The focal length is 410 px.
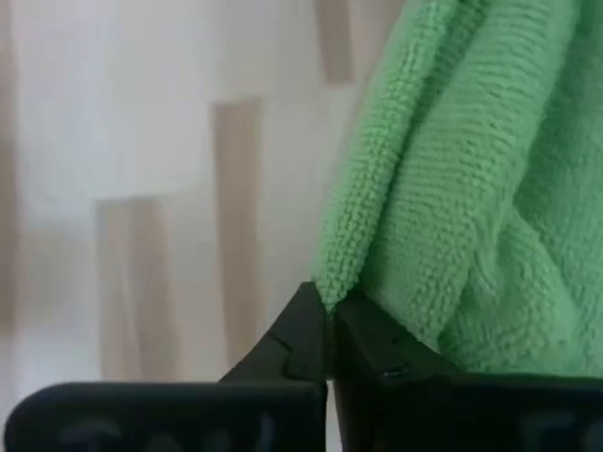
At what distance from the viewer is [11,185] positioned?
0.121 m

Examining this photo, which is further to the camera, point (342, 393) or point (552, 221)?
point (552, 221)

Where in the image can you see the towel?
[503,188]

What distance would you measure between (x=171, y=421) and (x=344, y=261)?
0.074 meters

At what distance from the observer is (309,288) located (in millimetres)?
100

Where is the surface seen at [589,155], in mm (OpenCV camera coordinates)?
(74, -18, 109)

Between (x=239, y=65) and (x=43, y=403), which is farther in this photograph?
(x=239, y=65)

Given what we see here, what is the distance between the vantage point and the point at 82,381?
0.392ft

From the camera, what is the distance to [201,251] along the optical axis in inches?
4.37

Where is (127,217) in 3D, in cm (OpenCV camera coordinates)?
(-5.0, -0.2, 11.4)

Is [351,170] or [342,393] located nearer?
[342,393]

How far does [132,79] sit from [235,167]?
0.041m

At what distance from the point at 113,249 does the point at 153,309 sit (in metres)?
0.021

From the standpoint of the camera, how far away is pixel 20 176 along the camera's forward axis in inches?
4.73

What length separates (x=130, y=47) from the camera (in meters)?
0.115

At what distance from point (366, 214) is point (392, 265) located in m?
0.015

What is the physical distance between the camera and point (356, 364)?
7.1 cm

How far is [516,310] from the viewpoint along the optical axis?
0.105 meters
